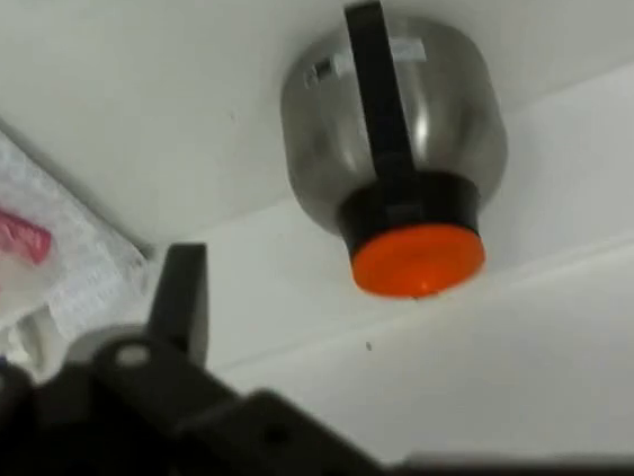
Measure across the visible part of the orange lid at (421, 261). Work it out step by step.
Actual size ≈ 8.9 cm
Edge pixels: (353, 261), (483, 261)
Apparent size = 483 - 353 = 130 px
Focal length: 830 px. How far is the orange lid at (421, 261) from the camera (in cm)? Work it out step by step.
Depth = focal length · actual size / apparent size = 830 · 8.9 / 130 = 56.8 cm
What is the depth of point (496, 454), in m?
0.584
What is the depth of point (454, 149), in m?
0.547
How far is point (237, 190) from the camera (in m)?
0.795
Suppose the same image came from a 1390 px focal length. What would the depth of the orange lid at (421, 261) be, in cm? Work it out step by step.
Depth = focal length · actual size / apparent size = 1390 · 8.9 / 130 = 95.2 cm
